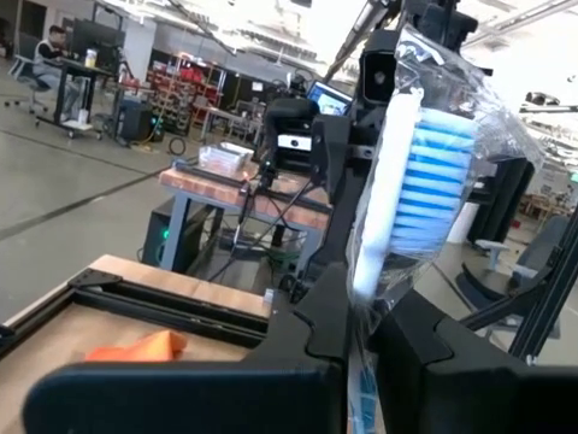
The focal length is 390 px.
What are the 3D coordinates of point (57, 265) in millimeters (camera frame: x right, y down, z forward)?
(-1338, 283, 2351)

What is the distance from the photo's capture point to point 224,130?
528.1 cm

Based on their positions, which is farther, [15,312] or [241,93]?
[241,93]

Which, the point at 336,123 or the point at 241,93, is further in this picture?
the point at 241,93

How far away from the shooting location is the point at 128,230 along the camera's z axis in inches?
121.38

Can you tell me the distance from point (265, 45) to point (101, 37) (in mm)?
2029

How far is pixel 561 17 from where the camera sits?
388.8cm

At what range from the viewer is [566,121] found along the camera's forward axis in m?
4.23

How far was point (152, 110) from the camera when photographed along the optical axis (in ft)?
17.66

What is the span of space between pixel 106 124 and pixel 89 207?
8.969 feet

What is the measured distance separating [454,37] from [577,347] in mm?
3574

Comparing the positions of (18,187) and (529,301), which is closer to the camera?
(529,301)

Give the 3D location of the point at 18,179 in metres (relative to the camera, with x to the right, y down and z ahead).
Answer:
(-2.268, -0.319, 3.442)

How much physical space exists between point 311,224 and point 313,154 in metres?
1.31

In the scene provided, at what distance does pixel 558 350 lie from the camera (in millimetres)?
2806

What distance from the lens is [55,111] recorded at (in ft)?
17.38

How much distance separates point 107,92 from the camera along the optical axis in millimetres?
5526
